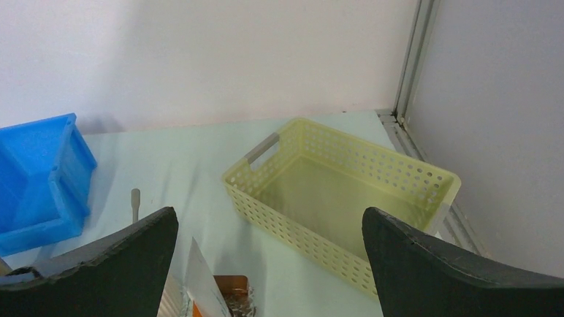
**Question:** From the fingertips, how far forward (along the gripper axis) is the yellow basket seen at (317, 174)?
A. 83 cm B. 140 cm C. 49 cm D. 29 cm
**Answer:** D.

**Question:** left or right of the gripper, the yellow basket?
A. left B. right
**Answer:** B.

